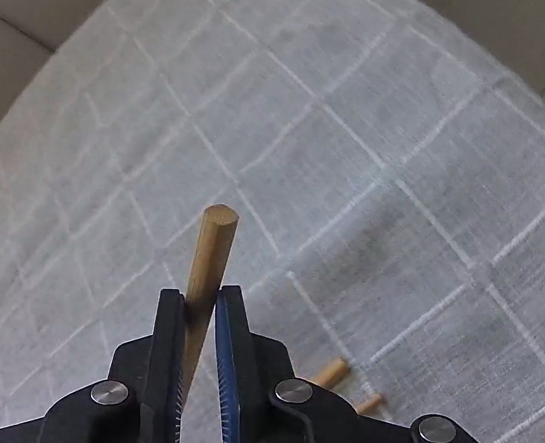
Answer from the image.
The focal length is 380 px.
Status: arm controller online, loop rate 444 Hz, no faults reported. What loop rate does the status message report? The reported loop rate is 444 Hz.
What distance is the spot at pixel (x=484, y=140) from the camera at? 19.0cm, roughly.
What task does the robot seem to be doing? Picking up wooden sticks
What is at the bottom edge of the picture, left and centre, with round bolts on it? It is a black robot gripper with two fingers.
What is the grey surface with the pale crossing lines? It looks like a grey cloth or mat with a grid pattern.
In the actual world, the light bamboo chopstick seen at (x=212, y=256) is how far from the spot at pixel (x=397, y=73)? It comes to 16.9cm.
From this vantage point, how far off is the light bamboo chopstick seen at (x=212, y=256)? Estimated at 10.6cm.
